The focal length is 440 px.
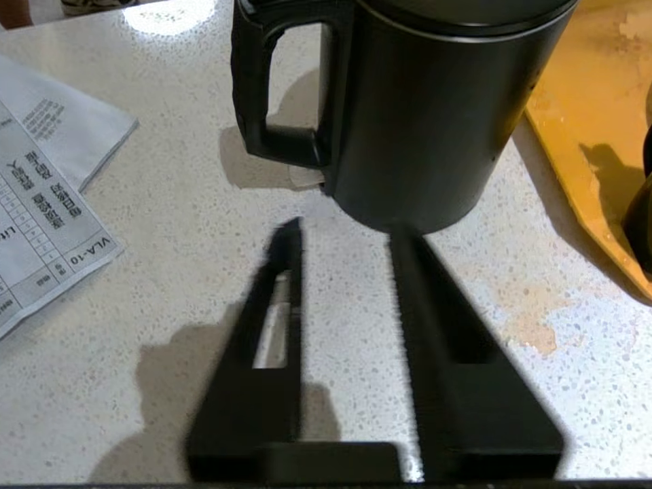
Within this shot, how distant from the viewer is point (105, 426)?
0.282 meters

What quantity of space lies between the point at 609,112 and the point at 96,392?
46.5cm

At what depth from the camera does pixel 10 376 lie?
0.294 metres

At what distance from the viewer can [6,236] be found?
329mm

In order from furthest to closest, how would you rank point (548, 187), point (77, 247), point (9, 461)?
point (548, 187), point (77, 247), point (9, 461)

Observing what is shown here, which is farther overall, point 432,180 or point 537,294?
point 537,294

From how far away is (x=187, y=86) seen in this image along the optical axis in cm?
40.0

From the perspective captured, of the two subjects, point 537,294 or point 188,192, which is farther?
point 188,192

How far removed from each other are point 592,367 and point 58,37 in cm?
54.6

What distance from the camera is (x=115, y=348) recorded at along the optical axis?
0.303m

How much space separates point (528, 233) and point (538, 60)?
16.3 centimetres

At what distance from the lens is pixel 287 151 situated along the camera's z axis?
11.78 inches

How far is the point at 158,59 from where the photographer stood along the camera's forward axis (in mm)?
413

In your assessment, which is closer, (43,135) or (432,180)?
(432,180)

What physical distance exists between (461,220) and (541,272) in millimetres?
69

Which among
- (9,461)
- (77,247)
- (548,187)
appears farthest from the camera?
(548,187)

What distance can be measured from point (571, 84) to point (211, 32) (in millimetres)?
339

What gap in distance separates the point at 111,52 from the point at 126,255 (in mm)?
218

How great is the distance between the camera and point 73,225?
33.7 cm

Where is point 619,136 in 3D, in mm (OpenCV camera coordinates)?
(244, -90, 378)

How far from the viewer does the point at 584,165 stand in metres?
0.334

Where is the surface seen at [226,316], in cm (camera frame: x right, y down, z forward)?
(-7.3, 5.2, 31.4)

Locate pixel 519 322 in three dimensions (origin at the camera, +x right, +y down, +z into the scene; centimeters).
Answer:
(13.5, 5.5, 31.5)
